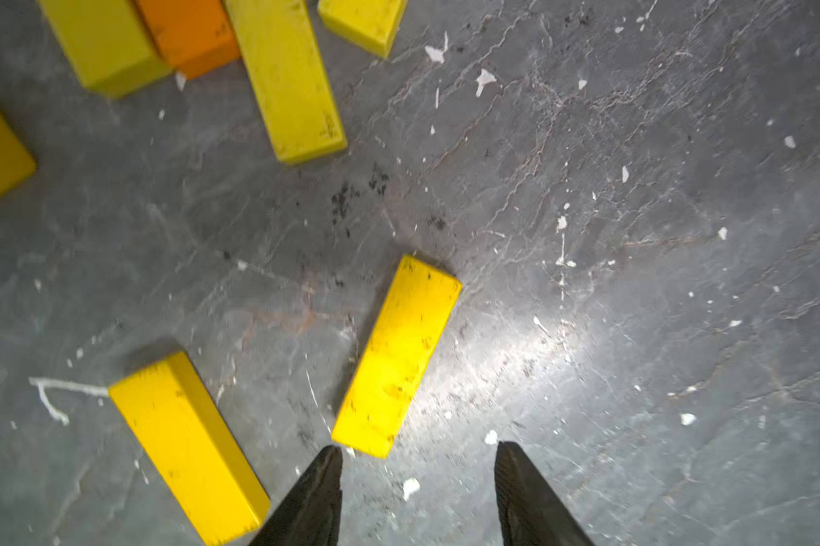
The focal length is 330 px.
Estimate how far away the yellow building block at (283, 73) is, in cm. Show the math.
Real size ≈ 2.9 cm
Edge pixels: (251, 84), (322, 62)
Size in the image = √((322 - 251)² + (84 - 62)²) = 74 px
Depth = focal length × real size / size in the image = 330 × 2.9 / 74 = 12.9 cm
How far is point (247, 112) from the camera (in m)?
0.144
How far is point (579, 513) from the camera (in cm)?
18.9
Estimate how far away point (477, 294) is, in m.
0.164
